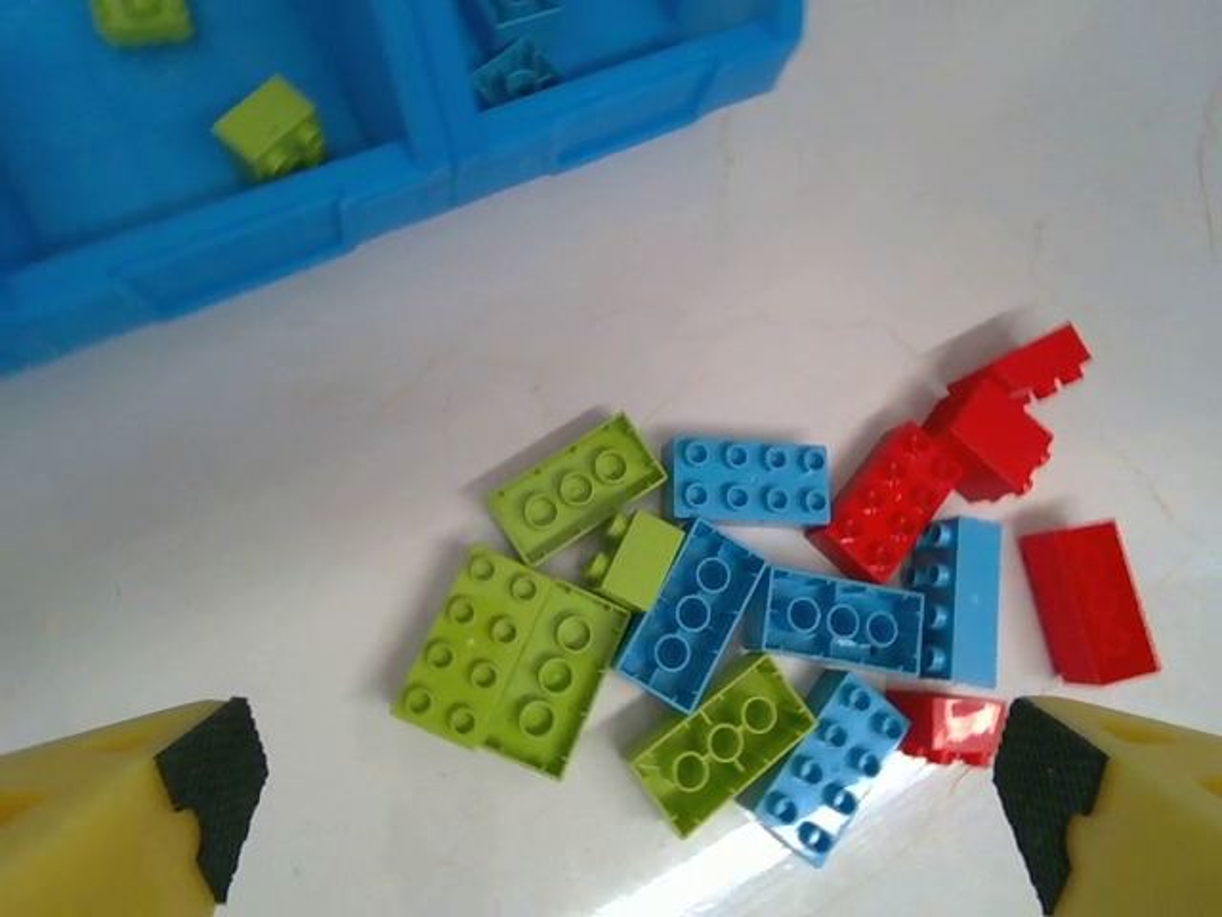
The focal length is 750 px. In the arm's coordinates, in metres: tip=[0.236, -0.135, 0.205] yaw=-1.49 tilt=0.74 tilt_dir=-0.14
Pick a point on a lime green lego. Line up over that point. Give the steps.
Lime green lego: pixel (554, 505)
Going straight down, the gripper lands at: (525, 690)
Offset right in the picture ≈ 0.009 m
Offset up in the picture ≈ 0.066 m
Picture right, in the arm's axes = (cos(yaw), sin(yaw)) = (cos(-1.49), sin(-1.49)) = (0.081, -0.997)
Picture up, in the arm's axes = (-sin(yaw), cos(yaw)) = (0.997, 0.081)
Move = offset right × picture right + offset up × picture up = 0.009 × (0.081, -0.997) + 0.066 × (0.997, 0.081) = (0.067, -0.004) m
New position = tip + move = (0.236, -0.135) + (0.067, -0.004) = (0.303, -0.139) m
Distance to move = √(0.067² + (-0.004)²) = 0.067 m
Lined up to begin with (within 0.02 m)? 0.067 ≥ 0.02, so no
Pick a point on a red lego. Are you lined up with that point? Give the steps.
Red lego: pixel (1083, 591)
Going straight down, the gripper lands at: (525, 690)
Offset right in the picture ≈ 0.226 m
Offset up in the picture ≈ 0.034 m
Picture right, in the arm's axes = (cos(yaw), sin(yaw)) = (cos(-1.49), sin(-1.49)) = (0.081, -0.997)
Picture up, in the arm's axes = (-sin(yaw), cos(yaw)) = (0.997, 0.081)
Move = offset right × picture right + offset up × picture up = 0.226 × (0.081, -0.997) + 0.034 × (0.997, 0.081) = (0.052, -0.223) m
New position = tip + move = (0.236, -0.135) + (0.052, -0.223) = (0.288, -0.358) m
Distance to move = √(0.052² + (-0.223)²) = 0.229 m
Lined up (within 0.02 m)? 0.229 ≥ 0.02, so no
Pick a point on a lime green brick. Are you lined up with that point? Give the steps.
Lime green brick: pixel (579, 629)
Going straight down, the gripper lands at: (525, 690)
Offset right in the picture ≈ 0.020 m
Offset up in the picture ≈ 0.021 m
Picture right, in the arm's axes = (cos(yaw), sin(yaw)) = (cos(-1.49), sin(-1.49)) = (0.081, -0.997)
Picture up, in the arm's axes = (-sin(yaw), cos(yaw)) = (0.997, 0.081)
Move = offset right × picture right + offset up × picture up = 0.020 × (0.081, -0.997) + 0.021 × (0.997, 0.081) = (0.023, -0.018) m
New position = tip + move = (0.236, -0.135) + (0.023, -0.018) = (0.259, -0.153) m
Distance to move = √(0.023² + (-0.018)²) = 0.029 m
Lined up (within 0.02 m)? 0.029 ≥ 0.02, so no
